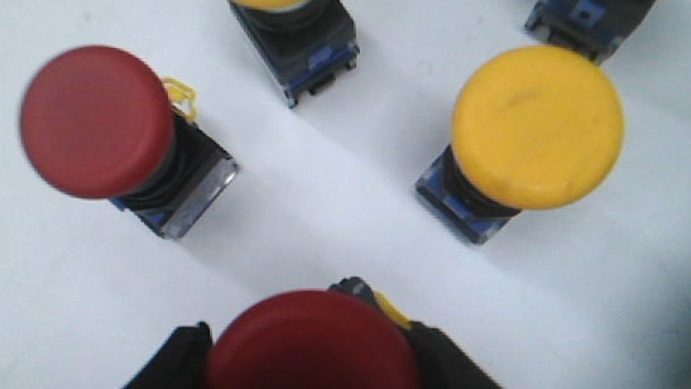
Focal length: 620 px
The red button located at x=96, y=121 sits 15.1 centimeters from the camera.
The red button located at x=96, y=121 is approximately 3.7 centimeters in width.
